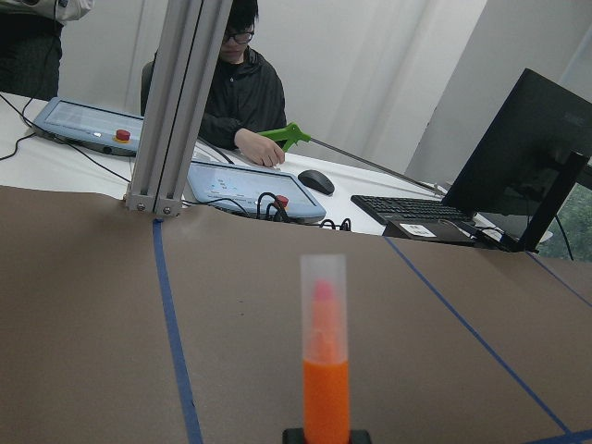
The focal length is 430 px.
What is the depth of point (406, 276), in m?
0.658
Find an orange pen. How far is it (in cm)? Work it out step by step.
Position in the image: (326, 365)
Endpoints: (303, 349), (346, 349)
Size in pixels = 346 − 303 = 43 px
True size ≈ 1.5 cm
Depth = focal length × true size / size in pixels = 430 × 1.5 / 43 = 15.0 cm
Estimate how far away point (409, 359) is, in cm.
47.7
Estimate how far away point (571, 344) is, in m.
0.645
